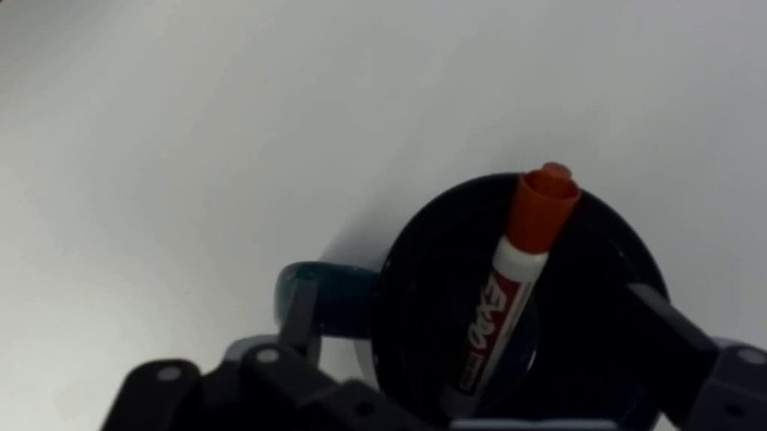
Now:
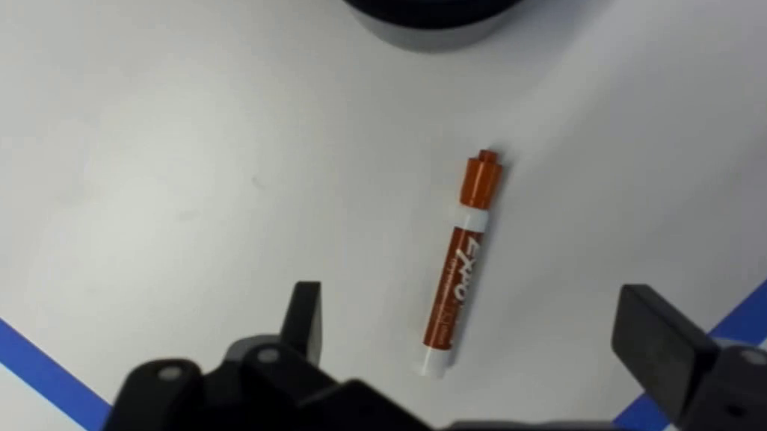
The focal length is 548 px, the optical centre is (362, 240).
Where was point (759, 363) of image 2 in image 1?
on the gripper
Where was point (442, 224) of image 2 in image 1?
out of view
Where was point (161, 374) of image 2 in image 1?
on the gripper
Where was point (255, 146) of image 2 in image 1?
out of view
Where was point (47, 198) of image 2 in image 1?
out of view
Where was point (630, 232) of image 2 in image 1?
out of view
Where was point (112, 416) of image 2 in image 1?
on the gripper
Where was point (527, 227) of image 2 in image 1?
out of view
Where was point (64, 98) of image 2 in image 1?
out of view
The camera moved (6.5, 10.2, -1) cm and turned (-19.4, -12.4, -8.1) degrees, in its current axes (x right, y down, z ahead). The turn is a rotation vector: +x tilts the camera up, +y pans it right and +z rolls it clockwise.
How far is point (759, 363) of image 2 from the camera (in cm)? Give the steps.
Match in image 1: it moves with the camera, so can't triangulate
Depth by eye ~ 11.3 cm
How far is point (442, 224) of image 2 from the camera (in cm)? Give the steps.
Match in image 1: out of view, so can't triangulate
Depth by eye ~ 28.4 cm
